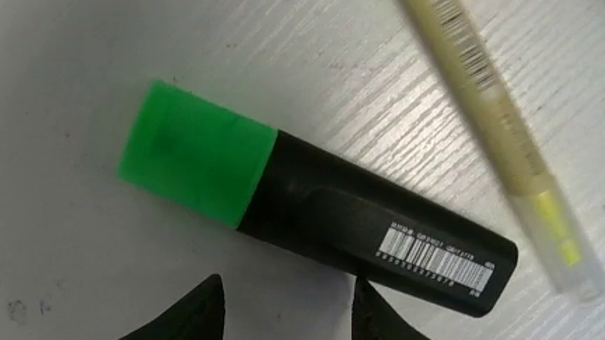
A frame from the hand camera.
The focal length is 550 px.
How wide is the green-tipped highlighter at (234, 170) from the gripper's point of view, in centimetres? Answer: 2.6 cm
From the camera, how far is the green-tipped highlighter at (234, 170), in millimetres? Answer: 129 mm
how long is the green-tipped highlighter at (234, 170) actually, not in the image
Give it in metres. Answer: 0.103 m
